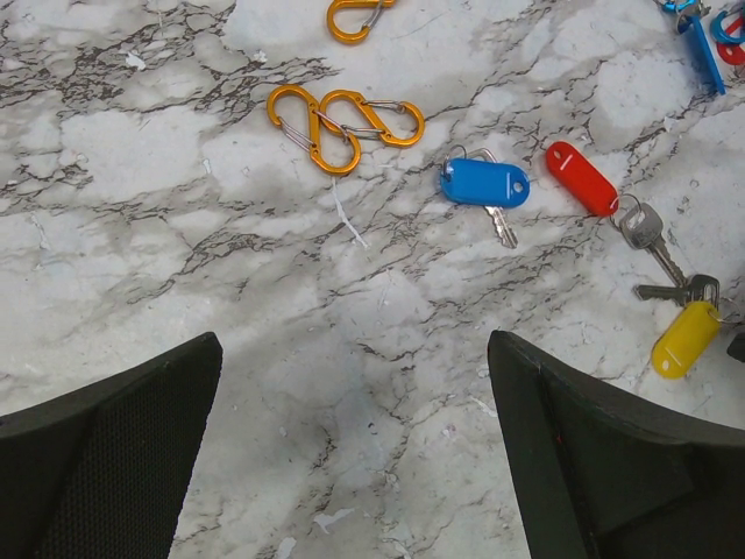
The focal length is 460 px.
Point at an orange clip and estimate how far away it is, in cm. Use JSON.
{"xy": [311, 144], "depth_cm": 21.0}
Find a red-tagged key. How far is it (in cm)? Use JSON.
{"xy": [570, 165], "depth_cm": 23.6}
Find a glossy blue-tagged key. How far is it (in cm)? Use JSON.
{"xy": [469, 181], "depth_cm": 22.3}
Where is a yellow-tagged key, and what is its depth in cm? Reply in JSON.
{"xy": [694, 328], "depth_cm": 24.2}
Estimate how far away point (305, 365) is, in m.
0.207
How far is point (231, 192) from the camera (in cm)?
20.7
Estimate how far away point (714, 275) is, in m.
0.252
